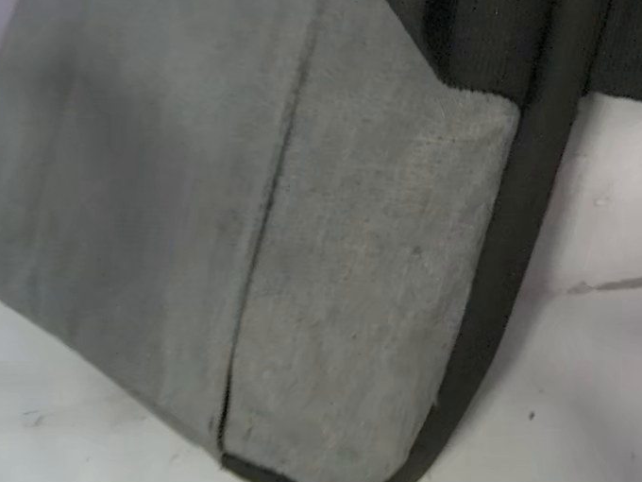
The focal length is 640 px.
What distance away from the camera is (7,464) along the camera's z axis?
328 mm

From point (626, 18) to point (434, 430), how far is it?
0.111 metres

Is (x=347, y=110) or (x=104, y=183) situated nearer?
(x=347, y=110)

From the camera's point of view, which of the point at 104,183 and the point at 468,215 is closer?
the point at 468,215

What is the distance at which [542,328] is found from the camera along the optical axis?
154 mm

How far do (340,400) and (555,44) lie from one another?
10.0cm

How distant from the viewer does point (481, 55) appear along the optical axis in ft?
0.499

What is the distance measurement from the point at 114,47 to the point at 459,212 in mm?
156

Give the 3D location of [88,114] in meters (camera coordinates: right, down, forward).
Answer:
(-0.079, -0.043, 0.259)

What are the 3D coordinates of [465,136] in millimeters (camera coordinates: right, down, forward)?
(36, -24, 152)

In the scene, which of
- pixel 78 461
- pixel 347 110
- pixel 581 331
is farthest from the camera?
pixel 78 461

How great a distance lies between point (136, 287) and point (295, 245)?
0.067 metres

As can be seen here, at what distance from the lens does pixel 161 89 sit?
22.2cm

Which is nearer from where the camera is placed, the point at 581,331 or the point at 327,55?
the point at 581,331

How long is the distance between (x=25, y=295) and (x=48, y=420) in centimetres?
6.3

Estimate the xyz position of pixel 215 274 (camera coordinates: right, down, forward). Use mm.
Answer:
(-26, 8, 186)

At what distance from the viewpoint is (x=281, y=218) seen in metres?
0.174

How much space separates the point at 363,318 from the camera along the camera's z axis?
16.2 centimetres

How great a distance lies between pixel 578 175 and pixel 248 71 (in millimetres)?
97

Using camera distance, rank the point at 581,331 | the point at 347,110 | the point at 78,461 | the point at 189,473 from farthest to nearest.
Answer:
the point at 78,461
the point at 189,473
the point at 347,110
the point at 581,331

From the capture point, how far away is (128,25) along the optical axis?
0.248 m

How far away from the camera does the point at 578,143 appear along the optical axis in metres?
0.156

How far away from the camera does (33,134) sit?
0.957ft
